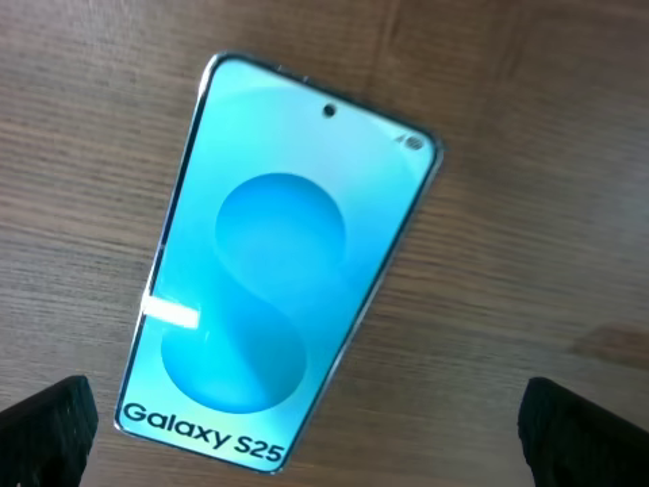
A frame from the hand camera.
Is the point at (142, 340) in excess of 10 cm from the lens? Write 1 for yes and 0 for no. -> 1
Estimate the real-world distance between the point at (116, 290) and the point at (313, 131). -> 8.8 cm
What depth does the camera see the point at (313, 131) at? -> 12.5 cm
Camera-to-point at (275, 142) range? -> 12.6 cm
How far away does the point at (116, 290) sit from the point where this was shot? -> 15.1 cm
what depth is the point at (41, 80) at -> 12.5 cm
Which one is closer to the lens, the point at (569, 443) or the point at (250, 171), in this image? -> the point at (569, 443)
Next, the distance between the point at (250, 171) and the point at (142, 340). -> 7.4 cm
